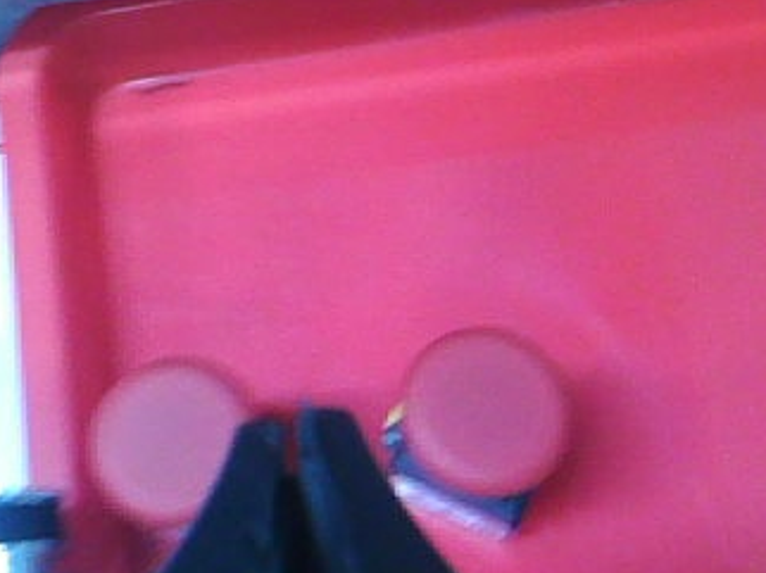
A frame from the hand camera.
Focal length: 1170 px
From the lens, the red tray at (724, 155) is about 36.4 cm away.
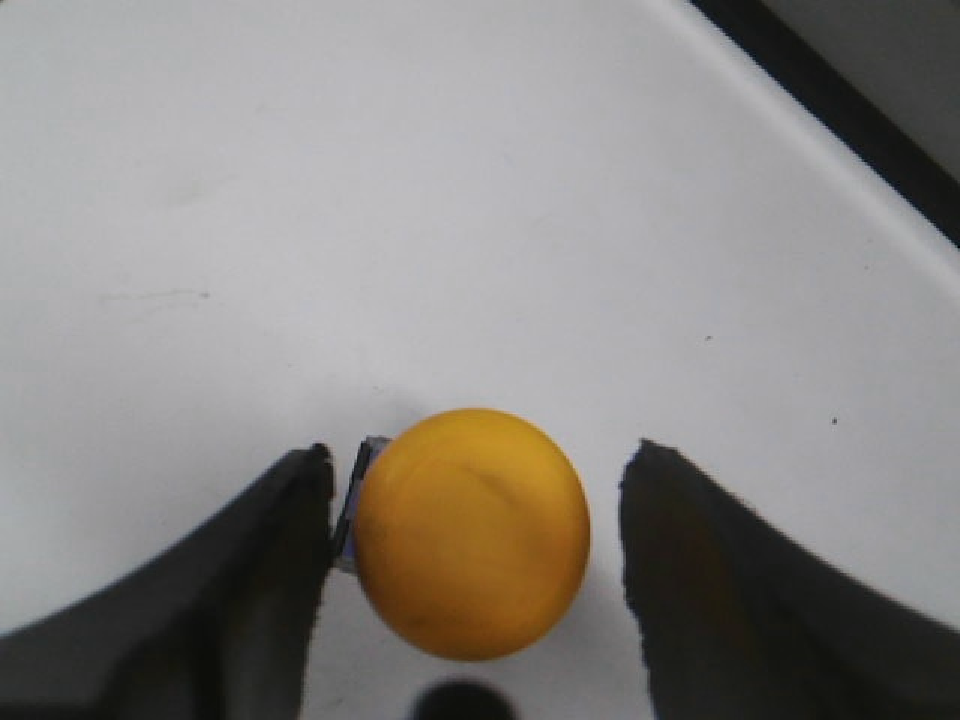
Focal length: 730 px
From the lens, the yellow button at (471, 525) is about 11.5 cm away.
